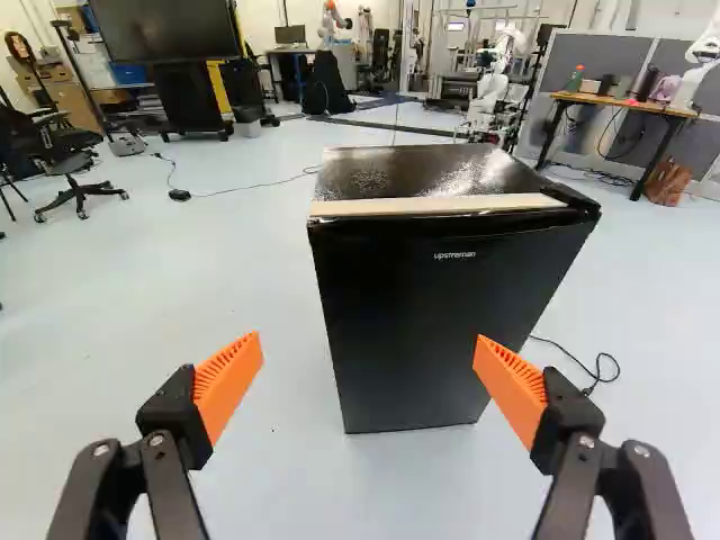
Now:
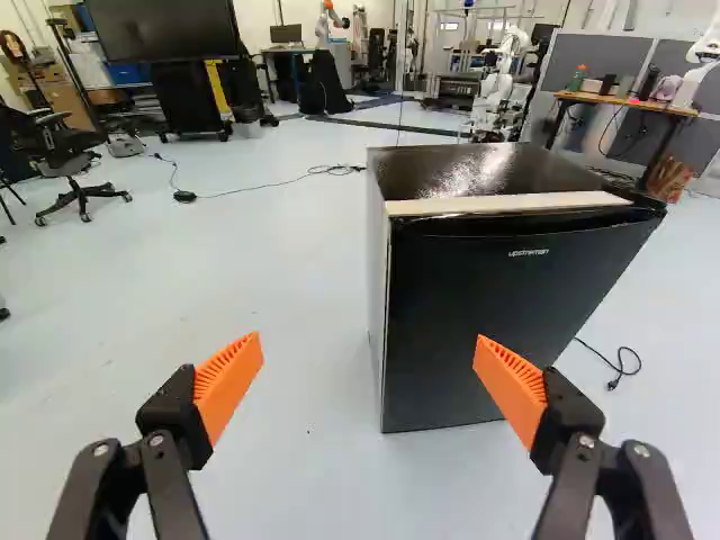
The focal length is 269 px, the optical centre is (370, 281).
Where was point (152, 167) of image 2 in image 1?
[151, 165]
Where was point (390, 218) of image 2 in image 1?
[311, 219]
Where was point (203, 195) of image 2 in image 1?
[199, 194]
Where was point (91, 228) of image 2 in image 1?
[89, 225]
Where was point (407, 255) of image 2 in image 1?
[331, 256]
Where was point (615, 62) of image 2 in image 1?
[615, 62]
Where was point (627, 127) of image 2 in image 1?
[626, 129]
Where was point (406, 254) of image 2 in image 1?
[330, 255]
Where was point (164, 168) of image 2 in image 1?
[163, 167]
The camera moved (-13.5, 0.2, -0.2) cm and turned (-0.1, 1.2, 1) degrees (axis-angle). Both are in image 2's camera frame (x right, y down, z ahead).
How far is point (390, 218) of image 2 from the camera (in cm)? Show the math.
Same point in image 1: (311, 219)
Lens distortion: small
With the camera's turn undone = (311, 219) rotated by (0.1, -1.2, -1) degrees = (304, 219)
Parallax in x = 304 - 390 = -86 px
Pixels from centre = 304 - 370 = -66 px
Depth = (focal length * move right - pixels from centre * move ahead) / parallax = (269 * (-13.5) - (-66) * (-0.2)) / (-86) = (-3631.5 - 13.2) / (-86) = -3644.7 / (-86) = 42.4 cm
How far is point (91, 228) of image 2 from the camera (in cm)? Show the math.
Same point in image 1: (89, 225)
Lens distortion: too large to triangulate
Depth by eye: about 204.0 cm
